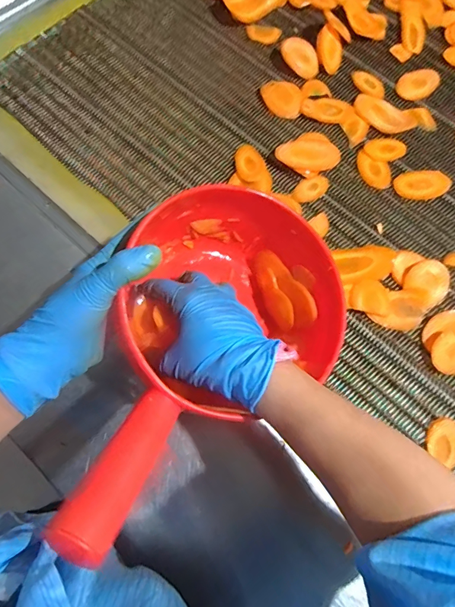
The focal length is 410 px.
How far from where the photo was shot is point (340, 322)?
1.180 feet

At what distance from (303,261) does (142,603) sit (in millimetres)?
300

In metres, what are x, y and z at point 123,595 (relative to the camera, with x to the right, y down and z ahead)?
(-0.064, 0.178, 0.252)

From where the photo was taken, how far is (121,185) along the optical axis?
565mm

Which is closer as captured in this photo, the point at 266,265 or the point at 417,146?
the point at 266,265

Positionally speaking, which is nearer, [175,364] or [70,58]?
[175,364]

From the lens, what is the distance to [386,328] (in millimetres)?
499

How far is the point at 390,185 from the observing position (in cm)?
56.7

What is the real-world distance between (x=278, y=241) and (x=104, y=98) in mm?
380

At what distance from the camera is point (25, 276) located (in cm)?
46.3

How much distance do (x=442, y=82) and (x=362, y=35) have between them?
14.5 centimetres

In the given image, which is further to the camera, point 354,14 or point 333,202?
point 354,14

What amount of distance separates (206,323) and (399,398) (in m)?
0.29

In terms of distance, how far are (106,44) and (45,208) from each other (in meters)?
0.31

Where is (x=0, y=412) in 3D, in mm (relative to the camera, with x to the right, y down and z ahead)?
(-173, 83, 315)

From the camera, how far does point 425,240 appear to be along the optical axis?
54.2 centimetres

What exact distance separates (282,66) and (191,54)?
14.1cm

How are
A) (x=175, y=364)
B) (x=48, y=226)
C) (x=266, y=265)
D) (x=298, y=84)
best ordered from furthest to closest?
(x=298, y=84) > (x=48, y=226) > (x=266, y=265) > (x=175, y=364)

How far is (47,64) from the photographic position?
624 millimetres

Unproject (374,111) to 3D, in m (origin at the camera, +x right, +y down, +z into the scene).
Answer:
(0.214, -0.279, 0.601)

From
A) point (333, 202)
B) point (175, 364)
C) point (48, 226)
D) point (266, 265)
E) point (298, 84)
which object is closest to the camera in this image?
point (175, 364)

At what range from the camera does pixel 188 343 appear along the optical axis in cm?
31.2

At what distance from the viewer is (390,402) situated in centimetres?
48.4
